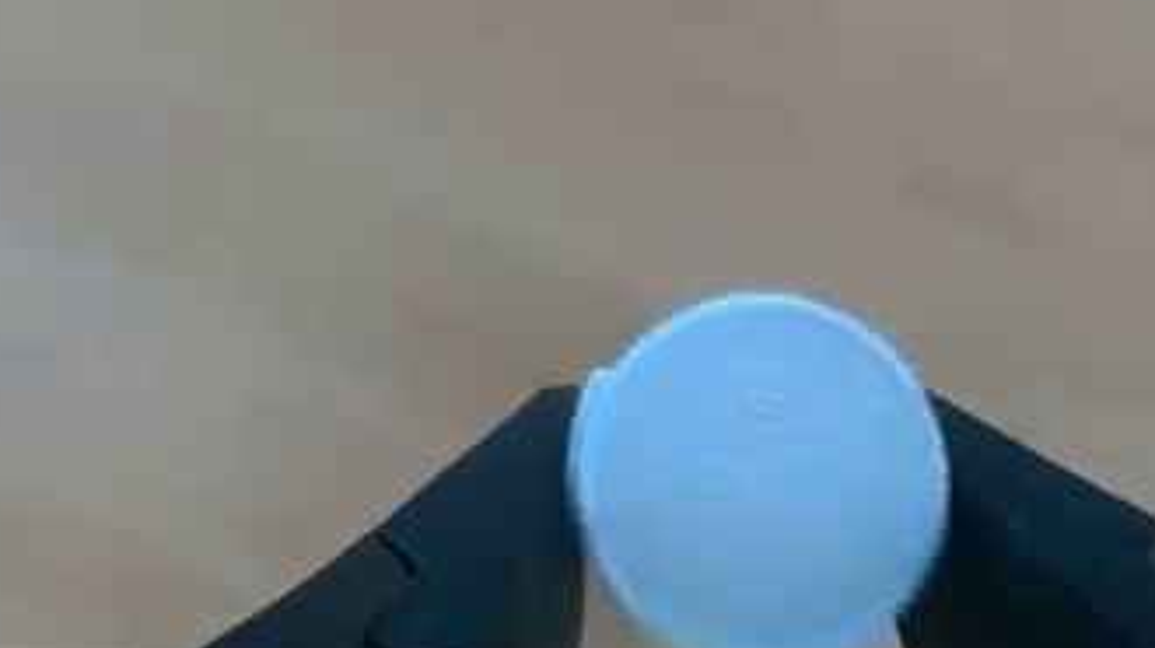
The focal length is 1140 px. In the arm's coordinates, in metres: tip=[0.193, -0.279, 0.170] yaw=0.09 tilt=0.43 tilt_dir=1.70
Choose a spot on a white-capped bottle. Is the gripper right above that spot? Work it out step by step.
White-capped bottle: at (757, 481)
Where the gripper would land: (746, 429)
Offset right in the image ≈ -0.001 m
Offset up in the image ≈ -0.002 m
Image right, in the arm's axes = (cos(yaw), sin(yaw)) = (cos(0.09), sin(0.09)) = (0.996, 0.090)
Image up, in the arm's axes = (-sin(yaw), cos(yaw)) = (-0.090, 0.996)
Move = offset right × image right + offset up × image up = -0.001 × (0.996, 0.090) + (-0.002) × (-0.090, 0.996) = (-0.001, -0.002) m
Goal = tip + move = (0.193, -0.279) + (-0.001, -0.002) = (0.192, -0.281) m
Length of the move = √((-0.001)² + (-0.002)²) = 0.002 m
Lined up (within 0.02 m)? 0.002 < 0.02, so yes
